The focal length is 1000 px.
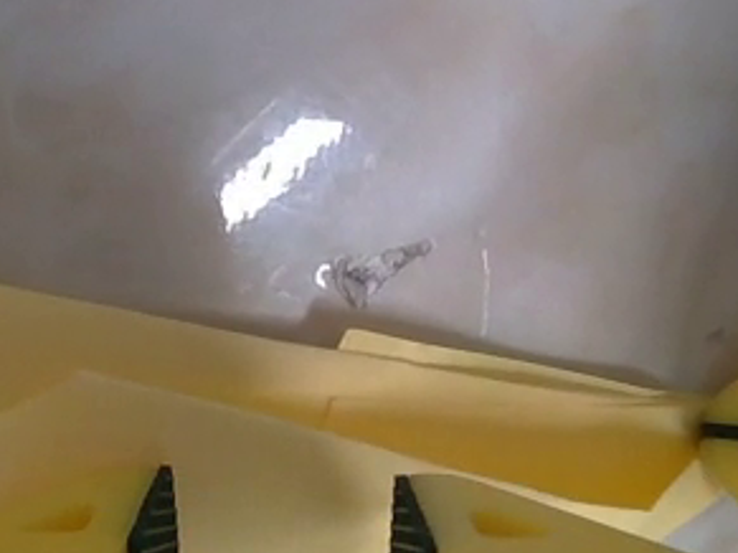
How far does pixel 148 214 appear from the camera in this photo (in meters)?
0.096

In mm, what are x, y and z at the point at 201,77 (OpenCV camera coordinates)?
(-16, -19, 94)

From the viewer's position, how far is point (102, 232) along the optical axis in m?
0.094

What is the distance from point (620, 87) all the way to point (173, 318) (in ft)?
0.197

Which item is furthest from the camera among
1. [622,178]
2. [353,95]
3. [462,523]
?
[622,178]

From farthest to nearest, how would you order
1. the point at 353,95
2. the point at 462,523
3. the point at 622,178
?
the point at 622,178 → the point at 353,95 → the point at 462,523

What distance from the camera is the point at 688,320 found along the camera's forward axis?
14.2 centimetres

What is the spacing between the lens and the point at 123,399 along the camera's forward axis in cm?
8.9

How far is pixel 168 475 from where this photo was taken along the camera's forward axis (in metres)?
0.093

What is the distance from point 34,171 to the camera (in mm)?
89

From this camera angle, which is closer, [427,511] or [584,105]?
[427,511]

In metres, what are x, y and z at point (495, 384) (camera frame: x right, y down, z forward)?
(0.015, 0.013, 0.125)

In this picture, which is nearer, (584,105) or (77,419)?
(77,419)

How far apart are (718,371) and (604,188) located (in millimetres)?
39

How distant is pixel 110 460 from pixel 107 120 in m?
0.031

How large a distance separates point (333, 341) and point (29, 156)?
4.1 centimetres

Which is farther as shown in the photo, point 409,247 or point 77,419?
point 409,247

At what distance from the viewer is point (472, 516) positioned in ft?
0.276

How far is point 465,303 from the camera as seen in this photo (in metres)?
0.121

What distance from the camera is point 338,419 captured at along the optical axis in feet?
0.353

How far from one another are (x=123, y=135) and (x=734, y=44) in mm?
80

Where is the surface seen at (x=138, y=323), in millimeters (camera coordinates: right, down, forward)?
(-22, 4, 96)
